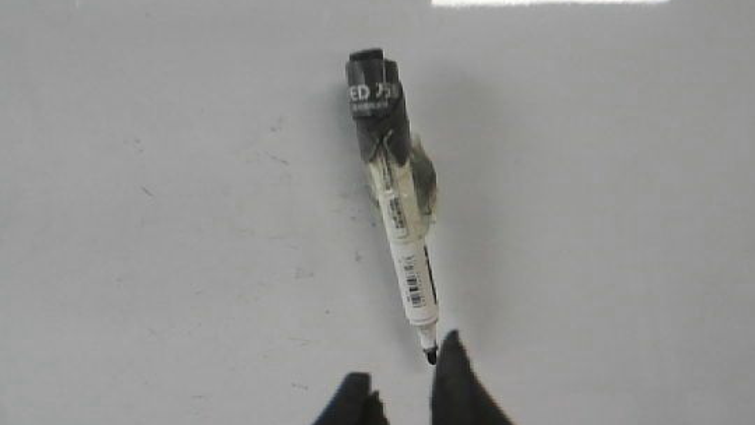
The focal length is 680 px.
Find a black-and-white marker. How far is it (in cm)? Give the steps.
Pixel: (403, 211)
Endpoints: (366, 48), (438, 313)
Size in pixels = √((438 − 366)² + (313 − 48)²) = 275 px
True size ≈ 11.0 cm
Depth = focal length × true size / size in pixels = 680 × 11.0 / 275 = 27.2 cm
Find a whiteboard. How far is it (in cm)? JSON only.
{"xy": [666, 238], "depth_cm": 30.5}
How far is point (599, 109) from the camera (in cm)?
28.5
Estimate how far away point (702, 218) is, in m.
0.303
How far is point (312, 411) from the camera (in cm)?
32.7
